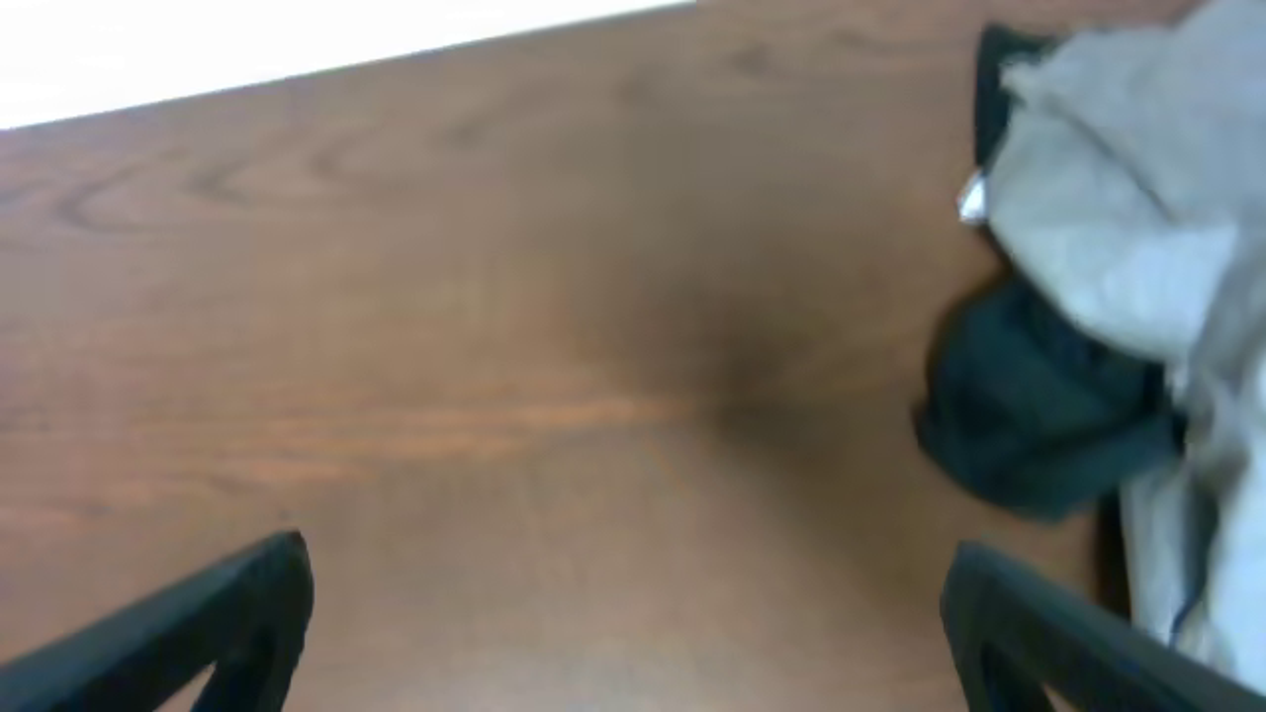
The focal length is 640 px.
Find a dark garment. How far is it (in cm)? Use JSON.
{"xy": [1029, 426], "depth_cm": 32.9}
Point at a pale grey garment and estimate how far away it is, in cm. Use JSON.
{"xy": [1128, 198], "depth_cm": 33.2}
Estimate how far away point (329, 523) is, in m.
0.361
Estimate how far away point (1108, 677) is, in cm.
6.4
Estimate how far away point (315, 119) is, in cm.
50.8
